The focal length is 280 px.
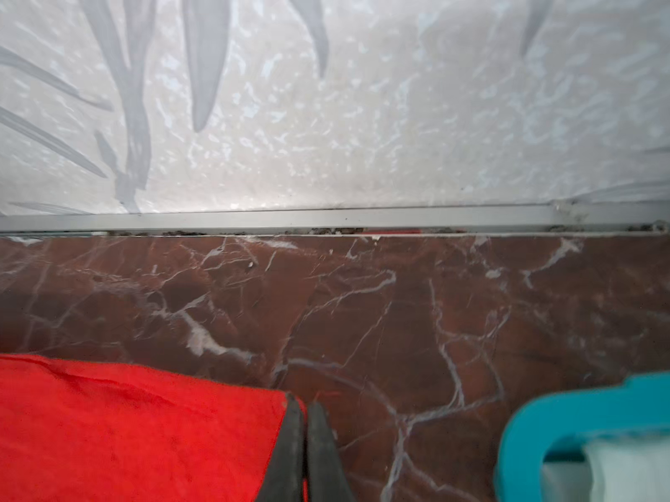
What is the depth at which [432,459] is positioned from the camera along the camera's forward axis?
0.679 feet

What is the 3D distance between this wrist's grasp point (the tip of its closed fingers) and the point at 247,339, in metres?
0.164

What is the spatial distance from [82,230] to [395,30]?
39.1 centimetres

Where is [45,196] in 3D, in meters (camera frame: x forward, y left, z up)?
(0.300, 0.349, 0.062)

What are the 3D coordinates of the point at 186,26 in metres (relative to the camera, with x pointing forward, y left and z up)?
(0.168, 0.094, 0.132)

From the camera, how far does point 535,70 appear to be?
20.2cm

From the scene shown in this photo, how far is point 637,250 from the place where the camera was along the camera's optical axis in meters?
0.270

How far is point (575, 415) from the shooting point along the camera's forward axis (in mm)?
128

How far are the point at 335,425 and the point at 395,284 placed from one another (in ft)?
0.388

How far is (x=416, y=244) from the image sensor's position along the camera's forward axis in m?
0.276

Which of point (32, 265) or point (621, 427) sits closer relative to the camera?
point (621, 427)

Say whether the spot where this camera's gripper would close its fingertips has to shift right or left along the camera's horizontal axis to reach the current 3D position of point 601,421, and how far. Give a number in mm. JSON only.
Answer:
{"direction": "right", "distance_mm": 120}

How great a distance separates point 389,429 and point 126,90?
1.021 ft

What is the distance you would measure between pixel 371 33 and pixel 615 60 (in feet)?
0.504

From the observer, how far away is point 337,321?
0.248 meters

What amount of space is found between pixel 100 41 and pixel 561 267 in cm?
38.7

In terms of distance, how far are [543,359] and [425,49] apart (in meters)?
0.226

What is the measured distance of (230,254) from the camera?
0.276 meters

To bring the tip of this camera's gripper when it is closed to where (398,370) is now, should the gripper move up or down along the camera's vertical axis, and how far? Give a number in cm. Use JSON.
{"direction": "down", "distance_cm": 3.8}

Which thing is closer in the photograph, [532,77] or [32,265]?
[532,77]

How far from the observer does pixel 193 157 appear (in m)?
0.256

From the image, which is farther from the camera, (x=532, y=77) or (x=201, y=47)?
(x=532, y=77)

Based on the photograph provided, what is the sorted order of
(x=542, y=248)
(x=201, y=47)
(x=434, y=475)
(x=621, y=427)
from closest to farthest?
(x=621, y=427)
(x=201, y=47)
(x=434, y=475)
(x=542, y=248)

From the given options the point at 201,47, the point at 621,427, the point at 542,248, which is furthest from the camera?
the point at 542,248

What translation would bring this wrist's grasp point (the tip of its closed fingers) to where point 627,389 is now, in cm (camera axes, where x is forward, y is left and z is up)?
(3.9, -13.2, -0.3)

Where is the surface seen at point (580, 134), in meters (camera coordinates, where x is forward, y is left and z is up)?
(0.245, -0.189, 0.085)

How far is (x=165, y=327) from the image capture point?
0.247 metres
